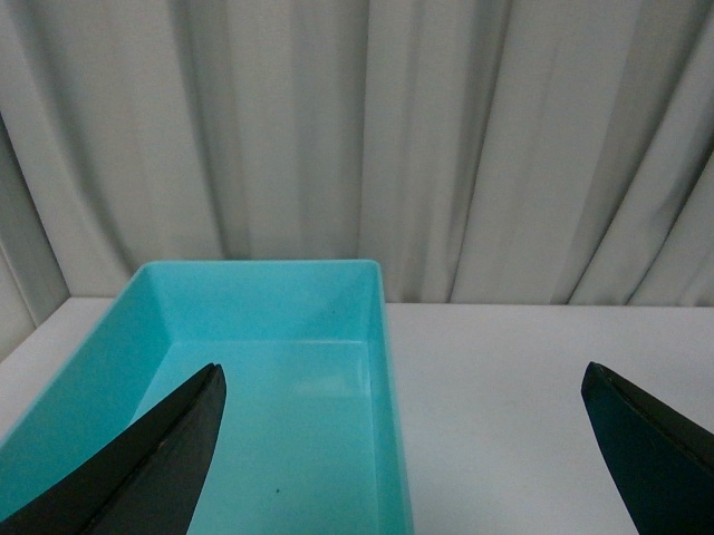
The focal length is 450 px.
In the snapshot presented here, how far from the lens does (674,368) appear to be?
0.47 metres

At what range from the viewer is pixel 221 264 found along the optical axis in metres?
0.45

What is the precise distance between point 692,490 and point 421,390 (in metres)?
0.38

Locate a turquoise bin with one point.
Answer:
(280, 290)

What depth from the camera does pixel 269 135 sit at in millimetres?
446

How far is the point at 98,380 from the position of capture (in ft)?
1.20

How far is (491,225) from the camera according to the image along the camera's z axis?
496 millimetres

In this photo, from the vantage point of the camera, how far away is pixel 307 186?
0.48 metres

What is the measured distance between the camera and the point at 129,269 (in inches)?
21.48

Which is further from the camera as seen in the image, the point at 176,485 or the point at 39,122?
the point at 39,122

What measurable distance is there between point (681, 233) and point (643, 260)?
0.158 ft

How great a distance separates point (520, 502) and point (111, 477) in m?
0.36

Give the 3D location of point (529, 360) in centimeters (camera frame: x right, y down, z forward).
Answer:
(18.8, 9.4, 48.3)

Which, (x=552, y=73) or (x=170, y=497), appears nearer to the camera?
(x=170, y=497)

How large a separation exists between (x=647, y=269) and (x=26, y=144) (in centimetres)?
71.1

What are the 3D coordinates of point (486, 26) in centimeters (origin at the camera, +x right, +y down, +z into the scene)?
(12.0, -22.9, 40.8)

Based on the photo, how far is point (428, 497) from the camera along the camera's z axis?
0.35 m
